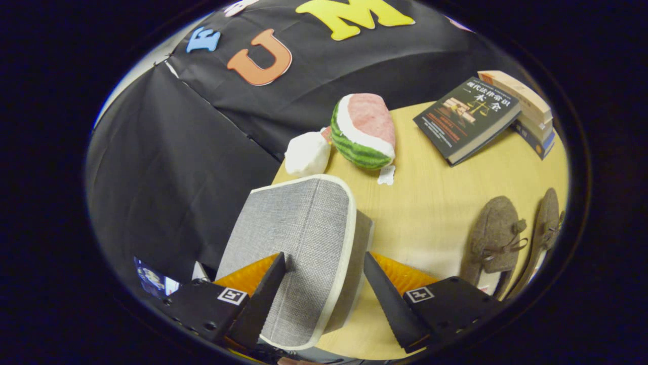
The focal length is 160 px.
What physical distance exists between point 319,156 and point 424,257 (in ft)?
1.186

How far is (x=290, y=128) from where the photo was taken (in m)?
0.781

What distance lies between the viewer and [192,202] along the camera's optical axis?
70.0cm

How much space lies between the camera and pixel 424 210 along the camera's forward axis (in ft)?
0.837

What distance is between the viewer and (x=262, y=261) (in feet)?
0.397

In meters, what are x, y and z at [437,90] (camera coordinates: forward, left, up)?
(0.404, -0.414, 0.414)

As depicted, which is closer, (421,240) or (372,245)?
(421,240)

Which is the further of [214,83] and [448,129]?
[214,83]

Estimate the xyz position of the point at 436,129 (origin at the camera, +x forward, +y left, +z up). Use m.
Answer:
(0.283, -0.238, 0.142)

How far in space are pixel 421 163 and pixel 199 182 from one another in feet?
3.395

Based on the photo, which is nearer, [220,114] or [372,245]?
[372,245]

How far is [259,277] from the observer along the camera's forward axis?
0.307ft

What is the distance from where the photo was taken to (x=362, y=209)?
0.336 meters

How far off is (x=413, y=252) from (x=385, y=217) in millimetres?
98

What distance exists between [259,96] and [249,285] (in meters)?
0.846

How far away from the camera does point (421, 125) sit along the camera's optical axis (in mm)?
324

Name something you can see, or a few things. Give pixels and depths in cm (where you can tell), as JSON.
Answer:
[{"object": "grey storage box", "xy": [304, 243]}, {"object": "counter", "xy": [430, 203], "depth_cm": 25.5}]

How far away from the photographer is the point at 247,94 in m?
0.619
